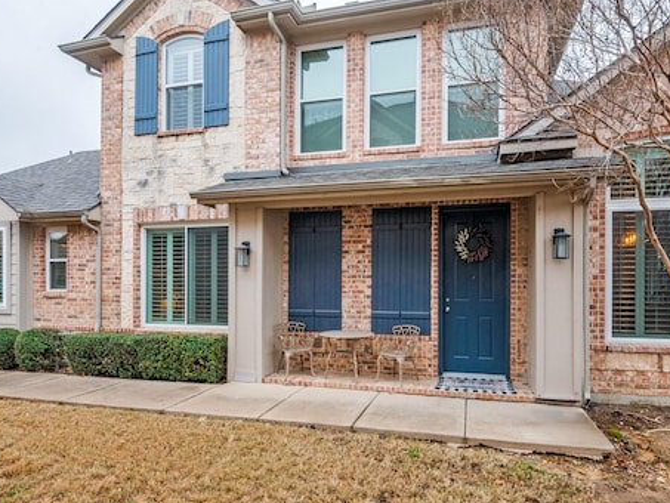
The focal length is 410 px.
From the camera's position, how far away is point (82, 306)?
849cm

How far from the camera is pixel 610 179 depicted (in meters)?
5.55

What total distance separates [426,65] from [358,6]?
1453mm

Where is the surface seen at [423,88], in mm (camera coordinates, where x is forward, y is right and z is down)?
(6901, 1499, -2720)

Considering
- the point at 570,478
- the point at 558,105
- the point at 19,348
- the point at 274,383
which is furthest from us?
the point at 19,348

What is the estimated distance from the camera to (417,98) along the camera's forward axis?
22.8ft

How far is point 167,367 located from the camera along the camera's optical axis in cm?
689

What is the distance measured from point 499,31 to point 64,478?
626 centimetres

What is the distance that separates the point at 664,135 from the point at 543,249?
2.36 meters

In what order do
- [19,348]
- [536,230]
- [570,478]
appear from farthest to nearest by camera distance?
[19,348] > [536,230] > [570,478]

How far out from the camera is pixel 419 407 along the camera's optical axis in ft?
17.4

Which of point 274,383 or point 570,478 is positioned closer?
point 570,478

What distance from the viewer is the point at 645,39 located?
4.05 meters

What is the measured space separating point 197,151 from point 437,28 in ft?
15.5

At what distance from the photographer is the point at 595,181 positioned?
16.0ft

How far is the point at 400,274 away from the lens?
6860mm

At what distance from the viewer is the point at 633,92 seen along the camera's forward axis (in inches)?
191

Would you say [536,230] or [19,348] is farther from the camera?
[19,348]

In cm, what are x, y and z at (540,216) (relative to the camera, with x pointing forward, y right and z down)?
(547, 280, -47)

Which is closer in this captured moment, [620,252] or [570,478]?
[570,478]

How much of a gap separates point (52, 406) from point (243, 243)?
3427 mm

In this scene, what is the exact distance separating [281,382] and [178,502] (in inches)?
125

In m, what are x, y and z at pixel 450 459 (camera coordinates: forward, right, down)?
(3.98, 1.15, 2.06)
